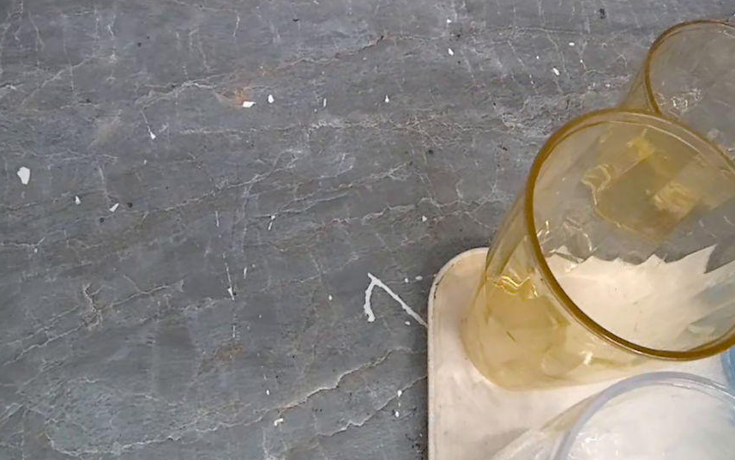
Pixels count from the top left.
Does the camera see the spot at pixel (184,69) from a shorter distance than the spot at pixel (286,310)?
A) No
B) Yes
A
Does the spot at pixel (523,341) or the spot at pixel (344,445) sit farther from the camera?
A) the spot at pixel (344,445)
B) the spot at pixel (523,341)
A
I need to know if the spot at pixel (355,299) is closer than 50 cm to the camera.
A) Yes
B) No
A
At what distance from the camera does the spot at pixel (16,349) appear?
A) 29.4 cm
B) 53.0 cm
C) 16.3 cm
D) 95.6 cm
A
